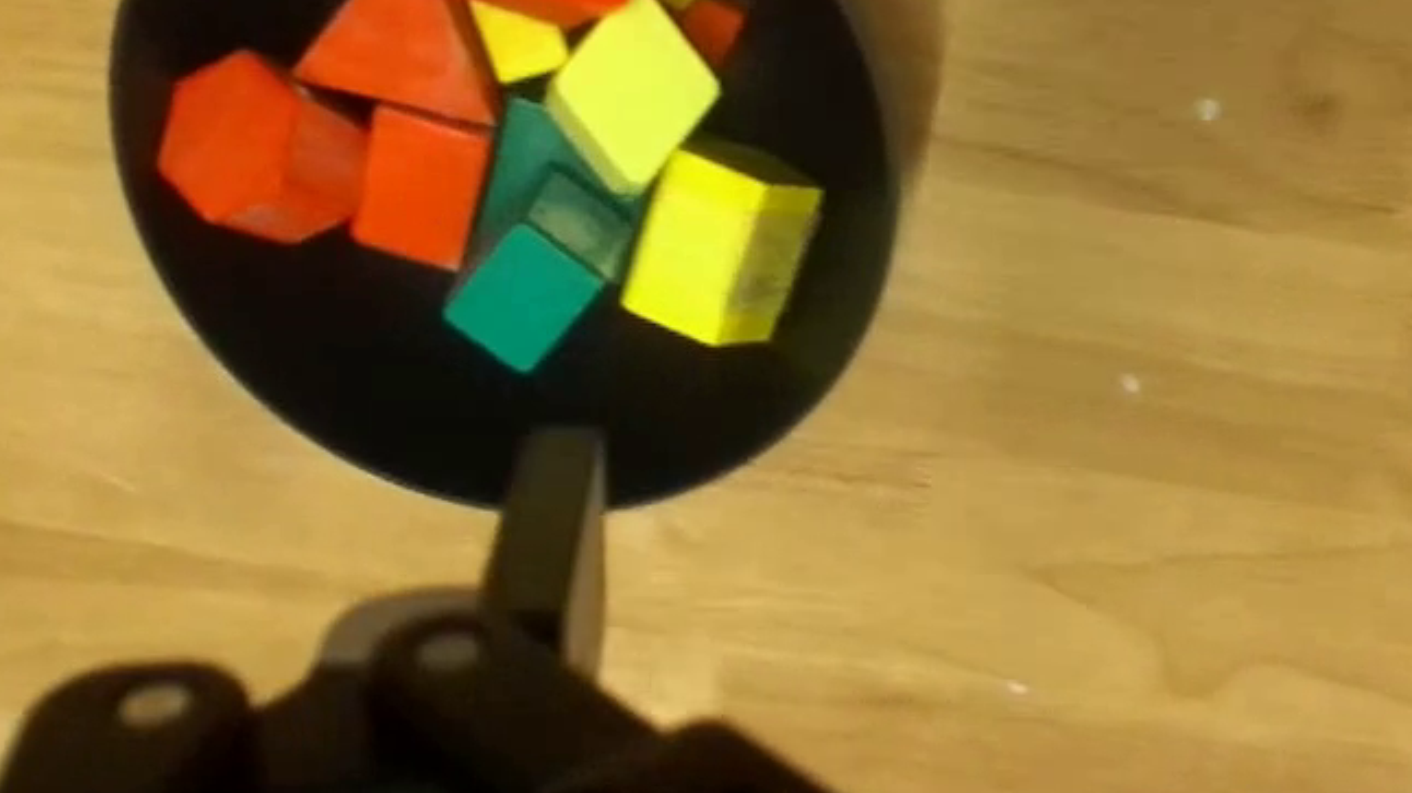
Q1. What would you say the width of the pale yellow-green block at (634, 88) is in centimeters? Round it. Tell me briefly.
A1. About 3 centimetres, judging by the image.

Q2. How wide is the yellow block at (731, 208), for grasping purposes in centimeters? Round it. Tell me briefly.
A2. Approximately 4 centimetres.

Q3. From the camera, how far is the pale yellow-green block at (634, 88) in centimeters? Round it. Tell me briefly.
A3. About 34 centimetres from the camera.

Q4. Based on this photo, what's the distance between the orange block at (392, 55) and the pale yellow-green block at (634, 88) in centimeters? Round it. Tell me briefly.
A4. Around 6 centimetres.

